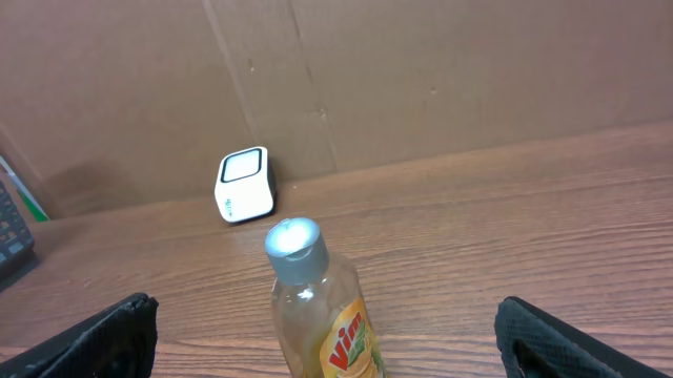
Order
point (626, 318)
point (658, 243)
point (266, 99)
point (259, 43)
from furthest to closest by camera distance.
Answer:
point (266, 99) > point (259, 43) > point (658, 243) > point (626, 318)

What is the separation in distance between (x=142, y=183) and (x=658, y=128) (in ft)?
3.119

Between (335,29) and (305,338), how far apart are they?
18.93 inches

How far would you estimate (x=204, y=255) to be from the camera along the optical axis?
0.506 meters

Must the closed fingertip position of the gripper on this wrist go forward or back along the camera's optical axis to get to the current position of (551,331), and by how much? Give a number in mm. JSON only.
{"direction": "back", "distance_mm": 22}

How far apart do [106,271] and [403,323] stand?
487mm

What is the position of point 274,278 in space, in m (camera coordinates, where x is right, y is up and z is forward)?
(-0.071, -0.111, 0.416)

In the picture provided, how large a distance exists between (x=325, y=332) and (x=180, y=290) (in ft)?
1.081

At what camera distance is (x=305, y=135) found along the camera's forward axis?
63.3cm

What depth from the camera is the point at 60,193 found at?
0.846m

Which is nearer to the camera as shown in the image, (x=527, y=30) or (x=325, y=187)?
(x=527, y=30)

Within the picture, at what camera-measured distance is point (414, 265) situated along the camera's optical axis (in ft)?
1.224

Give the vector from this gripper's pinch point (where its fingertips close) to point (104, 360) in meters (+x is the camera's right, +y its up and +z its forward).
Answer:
(-0.051, -0.004, -0.020)

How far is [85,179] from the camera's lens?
803 mm

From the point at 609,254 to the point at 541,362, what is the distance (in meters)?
0.320

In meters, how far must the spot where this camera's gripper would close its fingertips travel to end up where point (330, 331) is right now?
0.103

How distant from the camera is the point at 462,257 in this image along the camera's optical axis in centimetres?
36.4

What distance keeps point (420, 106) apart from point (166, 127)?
1.630 ft

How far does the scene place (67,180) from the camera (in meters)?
0.816

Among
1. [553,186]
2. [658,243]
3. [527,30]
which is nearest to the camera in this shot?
[658,243]

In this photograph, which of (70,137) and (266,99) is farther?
(70,137)

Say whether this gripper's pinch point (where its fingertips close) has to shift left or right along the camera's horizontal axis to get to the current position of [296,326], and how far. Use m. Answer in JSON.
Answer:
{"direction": "left", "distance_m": 0.021}

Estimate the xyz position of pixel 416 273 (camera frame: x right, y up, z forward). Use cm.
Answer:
(8.8, -9.1, 36.1)

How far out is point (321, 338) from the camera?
18.8cm

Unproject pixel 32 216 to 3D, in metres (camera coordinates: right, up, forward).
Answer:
(-0.806, -0.078, 0.903)

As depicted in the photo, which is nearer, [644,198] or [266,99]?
[644,198]

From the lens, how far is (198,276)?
46.2 cm
